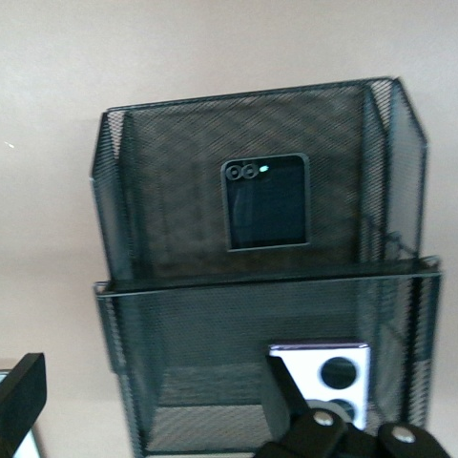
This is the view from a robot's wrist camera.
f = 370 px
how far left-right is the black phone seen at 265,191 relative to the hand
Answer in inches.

3 inches right.

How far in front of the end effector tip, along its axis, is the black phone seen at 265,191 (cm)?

About 16 centimetres.

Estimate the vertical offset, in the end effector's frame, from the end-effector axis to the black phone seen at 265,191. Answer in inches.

3 inches up.

